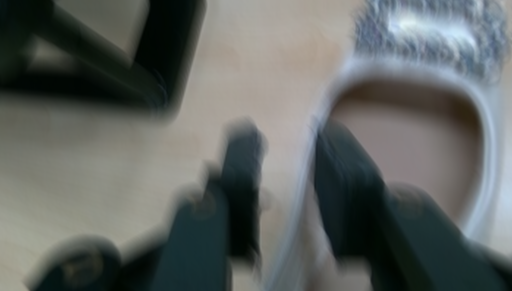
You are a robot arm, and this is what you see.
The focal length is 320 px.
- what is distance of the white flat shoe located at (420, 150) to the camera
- 0.153 meters
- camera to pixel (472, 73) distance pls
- 0.117 meters
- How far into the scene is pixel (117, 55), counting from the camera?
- 0.165 meters
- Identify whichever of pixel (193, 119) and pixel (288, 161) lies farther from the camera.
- Pixel (193, 119)
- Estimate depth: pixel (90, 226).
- 0.208 meters
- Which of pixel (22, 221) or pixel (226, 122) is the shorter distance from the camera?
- Pixel (226, 122)
